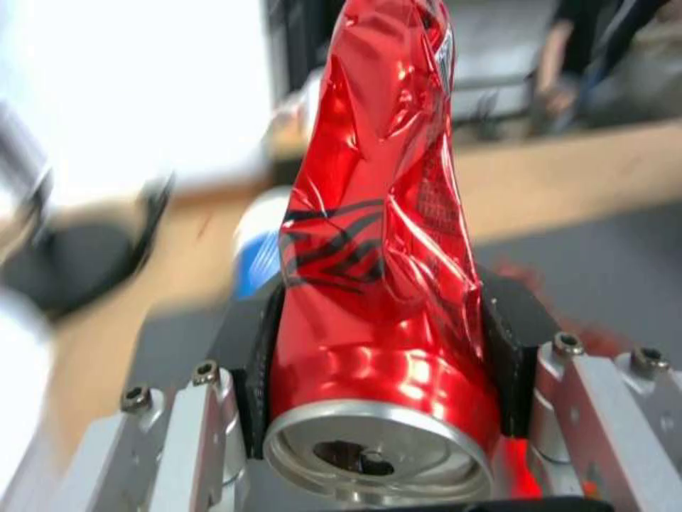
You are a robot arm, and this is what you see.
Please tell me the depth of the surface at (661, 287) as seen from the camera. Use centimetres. 30
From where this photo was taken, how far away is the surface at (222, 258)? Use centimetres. 35
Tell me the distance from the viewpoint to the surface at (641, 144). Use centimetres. 49
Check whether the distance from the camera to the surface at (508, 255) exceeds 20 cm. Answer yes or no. Yes.
